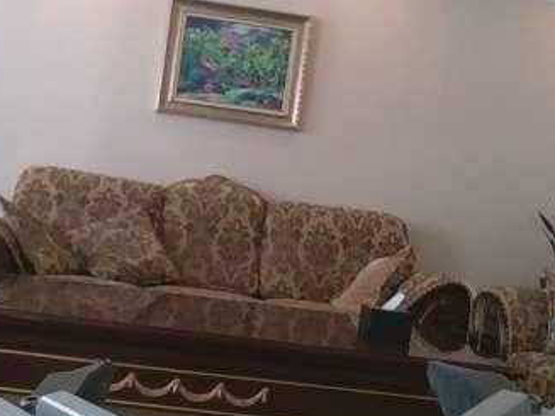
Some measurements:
[INFO] camera range gap pixel [226, 233] over pixel [2, 374]: 6 feet
[INFO] front-most of pixel [99, 350], pixel [353, 204]: Pixel [99, 350]
[INFO] pixel [391, 296] vs pixel [292, 413] closest: Pixel [292, 413]
[INFO] estimated depth of pixel [355, 367]: 5 feet
[INFO] point-to-point distance pixel [2, 374]–pixel [226, 233]: 6 feet
